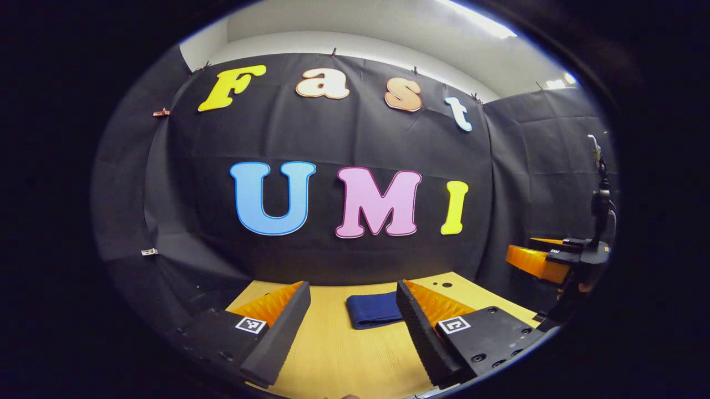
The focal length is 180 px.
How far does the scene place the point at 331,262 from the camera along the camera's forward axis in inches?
28.26

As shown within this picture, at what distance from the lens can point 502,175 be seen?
81.8 cm

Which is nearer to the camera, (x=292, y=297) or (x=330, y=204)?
(x=292, y=297)

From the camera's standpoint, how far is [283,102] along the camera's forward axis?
24.96 inches

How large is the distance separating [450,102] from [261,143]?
1064 millimetres

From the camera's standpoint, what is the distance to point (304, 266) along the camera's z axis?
70.3 cm

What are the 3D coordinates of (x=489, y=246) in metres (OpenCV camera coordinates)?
(0.841, 0.308, 0.843)

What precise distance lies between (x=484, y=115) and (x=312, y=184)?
4.177 ft

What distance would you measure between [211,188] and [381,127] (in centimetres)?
81.2

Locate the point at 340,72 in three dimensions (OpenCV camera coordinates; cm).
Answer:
(-7.4, -76.7, 68.0)

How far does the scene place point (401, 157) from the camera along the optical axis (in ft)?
2.392

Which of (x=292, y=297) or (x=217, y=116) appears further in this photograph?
(x=217, y=116)

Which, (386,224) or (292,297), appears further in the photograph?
(386,224)

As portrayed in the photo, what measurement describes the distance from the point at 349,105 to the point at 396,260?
0.832 meters

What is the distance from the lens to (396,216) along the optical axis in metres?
0.719

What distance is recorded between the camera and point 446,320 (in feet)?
0.211

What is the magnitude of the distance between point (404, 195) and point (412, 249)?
0.290 metres

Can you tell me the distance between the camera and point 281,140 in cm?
63.7

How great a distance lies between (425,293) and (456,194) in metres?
0.821

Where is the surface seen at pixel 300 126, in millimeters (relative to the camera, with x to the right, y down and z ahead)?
(-226, -363, 652)

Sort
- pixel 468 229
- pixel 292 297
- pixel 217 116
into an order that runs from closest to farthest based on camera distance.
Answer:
pixel 292 297 → pixel 217 116 → pixel 468 229

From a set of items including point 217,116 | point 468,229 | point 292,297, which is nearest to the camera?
point 292,297

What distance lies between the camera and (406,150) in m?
0.735
